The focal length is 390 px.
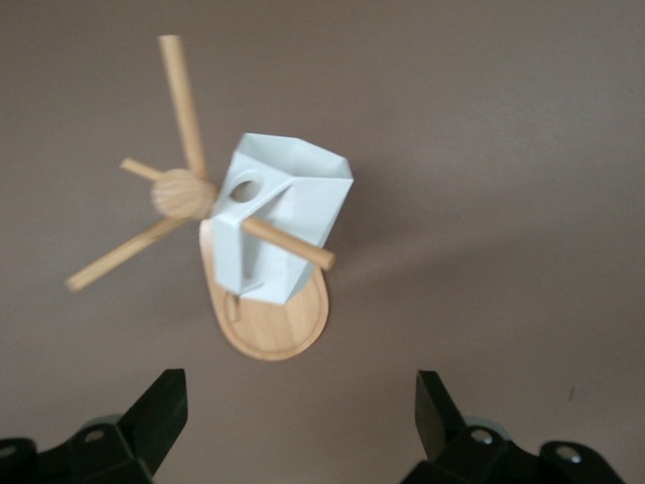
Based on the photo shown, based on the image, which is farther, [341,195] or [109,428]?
[341,195]

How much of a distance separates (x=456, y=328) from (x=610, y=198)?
0.272 m

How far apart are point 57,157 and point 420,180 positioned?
0.442 meters

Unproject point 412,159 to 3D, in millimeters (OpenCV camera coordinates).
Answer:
(110, -110, 495)

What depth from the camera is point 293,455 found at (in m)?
0.503

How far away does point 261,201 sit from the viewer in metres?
0.210

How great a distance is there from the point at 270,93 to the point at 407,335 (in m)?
0.350

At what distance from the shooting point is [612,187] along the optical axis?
0.518m

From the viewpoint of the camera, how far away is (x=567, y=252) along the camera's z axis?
1.698 feet

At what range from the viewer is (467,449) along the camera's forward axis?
10.0 cm

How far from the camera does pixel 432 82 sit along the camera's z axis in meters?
0.491

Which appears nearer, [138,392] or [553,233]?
[138,392]

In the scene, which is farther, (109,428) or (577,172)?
(577,172)

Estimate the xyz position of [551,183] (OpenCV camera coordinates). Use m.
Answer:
(0.298, -0.083, 0.511)

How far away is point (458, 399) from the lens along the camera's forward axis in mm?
517

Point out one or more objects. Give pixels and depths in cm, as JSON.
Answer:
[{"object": "bamboo rack", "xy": [269, 330], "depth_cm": 48.3}, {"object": "white faceted cup", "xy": [284, 214], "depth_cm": 22.0}]

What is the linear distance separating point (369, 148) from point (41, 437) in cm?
53.9

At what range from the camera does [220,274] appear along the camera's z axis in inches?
10.10
